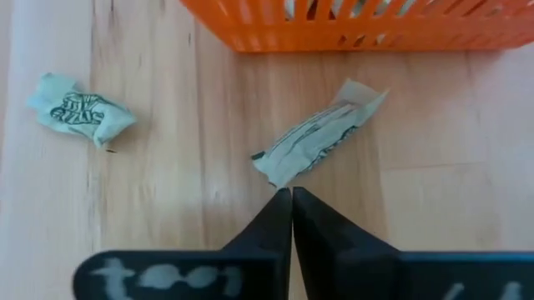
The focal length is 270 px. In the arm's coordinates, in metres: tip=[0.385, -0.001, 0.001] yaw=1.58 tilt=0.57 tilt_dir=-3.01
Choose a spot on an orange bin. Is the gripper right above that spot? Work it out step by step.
Orange bin: at (501, 33)
Going straight down, the gripper lands at: (293, 200)
Error right in the image ≈ 0.077 m
Error up in the image ≈ 0.057 m
Image right, in the arm's axes = (cos(yaw), sin(yaw)) = (cos(1.58), sin(1.58)) = (-0.009, 1.000)
Image up, in the arm's axes = (-sin(yaw), cos(yaw)) = (-1.000, -0.009)
Move = error right · image right + error up · image up = 0.077 · (-0.009, 1.000) + 0.057 · (-1.000, -0.009) = (-0.058, 0.076) m
New position = tip + move = (0.385, -0.001) + (-0.058, 0.076) = (0.327, 0.075) m
Distance to move = √((-0.058)² + 0.076²) = 0.096 m
Lined up (within 0.02 m)? 0.096 ≥ 0.02, so no
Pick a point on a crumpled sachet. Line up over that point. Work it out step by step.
Crumpled sachet: at (321, 142)
Going straight down, the gripper lands at: (293, 200)
Error right in the image ≈ 0.013 m
Error up in the image ≈ 0.024 m
Image right, in the arm's axes = (cos(yaw), sin(yaw)) = (cos(1.58), sin(1.58)) = (-0.009, 1.000)
Image up, in the arm's axes = (-sin(yaw), cos(yaw)) = (-1.000, -0.009)
Move = error right · image right + error up · image up = 0.013 · (-0.009, 1.000) + 0.024 · (-1.000, -0.009) = (-0.024, 0.013) m
New position = tip + move = (0.385, -0.001) + (-0.024, 0.013) = (0.361, 0.012) m
Distance to move = √((-0.024)² + 0.013²) = 0.027 m
Lined up to begin with (within 0.02 m)? 0.027 ≥ 0.02, so no
